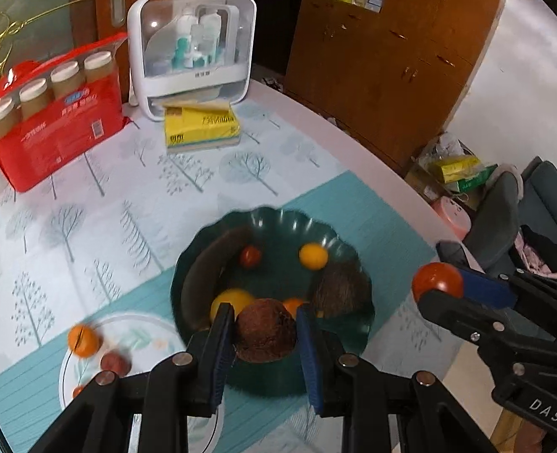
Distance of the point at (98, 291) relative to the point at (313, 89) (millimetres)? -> Around 2162mm
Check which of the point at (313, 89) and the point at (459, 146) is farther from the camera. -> The point at (313, 89)
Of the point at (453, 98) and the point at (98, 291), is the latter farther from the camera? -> No
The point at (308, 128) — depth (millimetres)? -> Around 556mm
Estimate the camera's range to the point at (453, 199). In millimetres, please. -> Around 1287mm
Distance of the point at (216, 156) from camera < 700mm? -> Yes
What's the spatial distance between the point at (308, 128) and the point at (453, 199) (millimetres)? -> Around 1221mm
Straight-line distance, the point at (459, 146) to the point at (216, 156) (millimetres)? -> Around 1750mm
